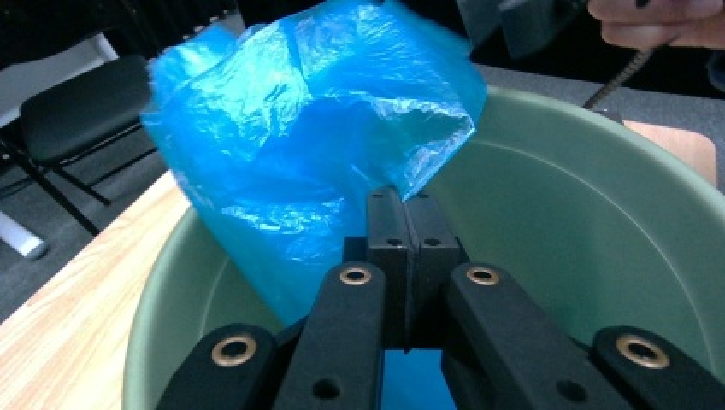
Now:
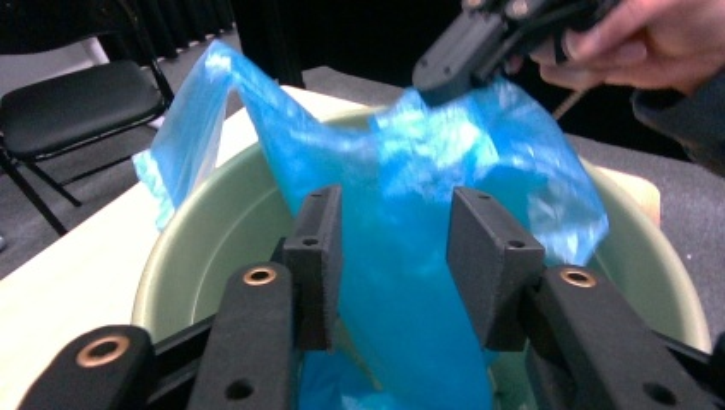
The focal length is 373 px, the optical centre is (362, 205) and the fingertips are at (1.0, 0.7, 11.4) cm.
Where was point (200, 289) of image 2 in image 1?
[211, 301]
